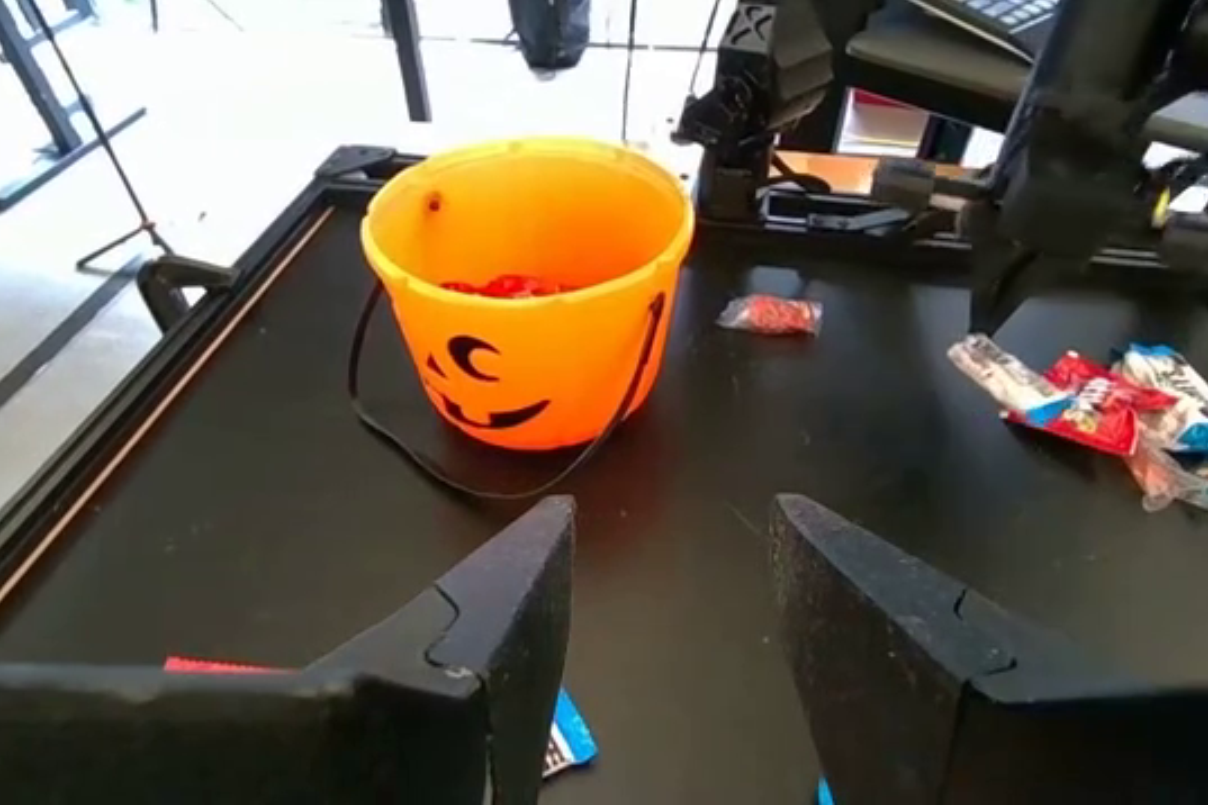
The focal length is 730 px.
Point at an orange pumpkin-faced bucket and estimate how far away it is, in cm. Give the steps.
Position in the image: (563, 210)
Opposite edges: (527, 140), (527, 448)
Size in pixels = 448 - 140 = 308 px
True size ≈ 19.3 cm
Distance from the camera = focal length * true size / size in pixels = 730 * 19.3 / 308 = 45.7 cm
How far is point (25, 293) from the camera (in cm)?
200.8
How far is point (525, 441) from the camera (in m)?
0.426
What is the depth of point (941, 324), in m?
0.528
